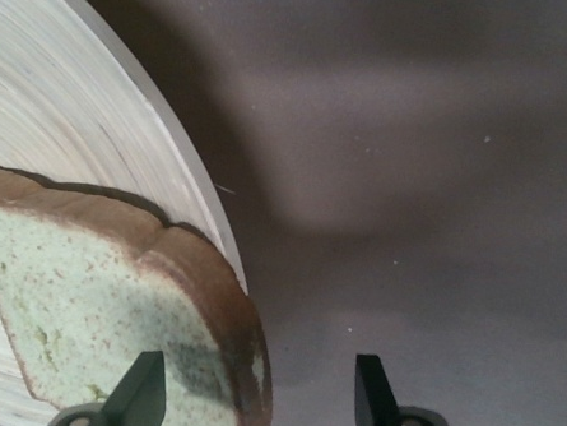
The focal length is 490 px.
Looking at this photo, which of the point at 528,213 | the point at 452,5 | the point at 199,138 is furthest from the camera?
the point at 199,138

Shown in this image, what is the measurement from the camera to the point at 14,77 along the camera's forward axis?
17.7 centimetres

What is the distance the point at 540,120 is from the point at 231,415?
0.133 meters

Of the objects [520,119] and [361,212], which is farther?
[361,212]

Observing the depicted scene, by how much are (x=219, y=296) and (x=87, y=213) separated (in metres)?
0.055

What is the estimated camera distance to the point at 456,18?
143 mm

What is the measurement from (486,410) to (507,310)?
53mm

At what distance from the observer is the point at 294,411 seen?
244mm

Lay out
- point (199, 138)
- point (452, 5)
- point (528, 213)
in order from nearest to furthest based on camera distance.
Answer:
point (452, 5)
point (528, 213)
point (199, 138)

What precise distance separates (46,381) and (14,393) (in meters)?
0.069

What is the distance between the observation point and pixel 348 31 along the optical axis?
0.155 m

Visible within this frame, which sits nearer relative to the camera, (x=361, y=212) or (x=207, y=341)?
(x=207, y=341)

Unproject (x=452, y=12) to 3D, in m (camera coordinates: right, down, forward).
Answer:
(0.050, -0.059, 0.143)

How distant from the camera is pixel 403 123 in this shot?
0.534ft

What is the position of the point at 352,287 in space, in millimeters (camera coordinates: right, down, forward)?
(28, 30, 199)

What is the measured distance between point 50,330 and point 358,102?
0.150 m

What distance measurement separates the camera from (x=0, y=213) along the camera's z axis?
18.4 cm

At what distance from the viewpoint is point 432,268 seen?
184 mm

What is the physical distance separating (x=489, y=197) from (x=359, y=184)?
0.044 meters

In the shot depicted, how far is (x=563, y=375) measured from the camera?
7.39 inches

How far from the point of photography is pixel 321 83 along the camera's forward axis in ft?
0.542

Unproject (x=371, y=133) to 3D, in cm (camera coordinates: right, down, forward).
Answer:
(3.0, -2.7, 16.8)
